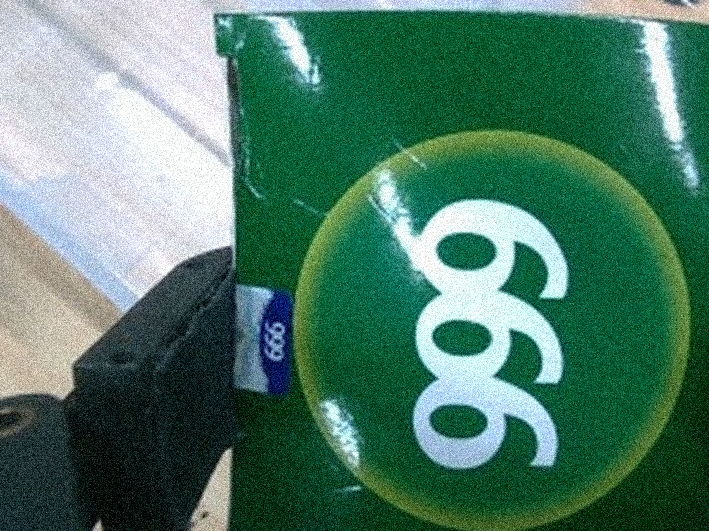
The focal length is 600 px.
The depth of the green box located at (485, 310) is 7.9 cm.
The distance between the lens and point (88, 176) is 33.1 cm.
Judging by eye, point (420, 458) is 8.4 cm from the camera.
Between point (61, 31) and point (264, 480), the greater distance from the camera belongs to point (61, 31).
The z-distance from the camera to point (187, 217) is 32.4 cm.
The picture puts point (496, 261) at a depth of 7.8 cm.
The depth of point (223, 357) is 8.5 cm.
